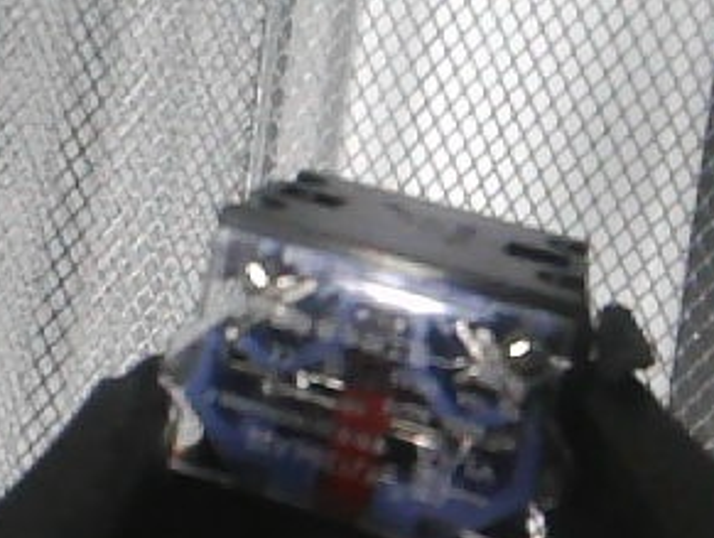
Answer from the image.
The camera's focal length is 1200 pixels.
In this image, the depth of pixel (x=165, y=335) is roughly 316 mm.
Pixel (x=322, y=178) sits 135 mm from the camera.
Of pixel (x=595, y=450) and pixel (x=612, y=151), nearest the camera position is pixel (x=595, y=450).
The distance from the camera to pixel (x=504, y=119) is 294 mm.
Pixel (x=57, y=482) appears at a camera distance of 98 mm.
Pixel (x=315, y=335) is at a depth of 108 mm.
